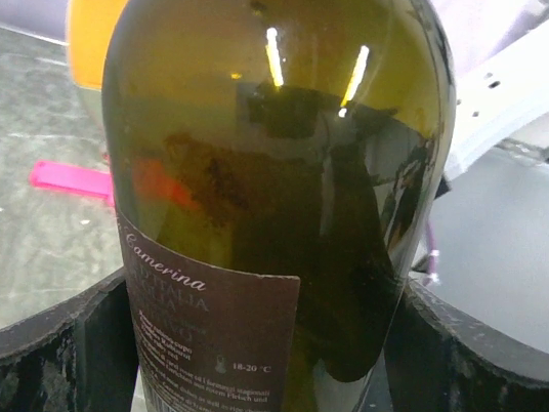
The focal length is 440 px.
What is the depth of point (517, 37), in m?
0.616
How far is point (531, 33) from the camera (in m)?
0.336
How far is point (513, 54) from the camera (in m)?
0.338
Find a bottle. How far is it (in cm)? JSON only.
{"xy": [277, 91], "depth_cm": 6.5}
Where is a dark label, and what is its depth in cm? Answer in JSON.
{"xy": [213, 313], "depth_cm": 8.3}
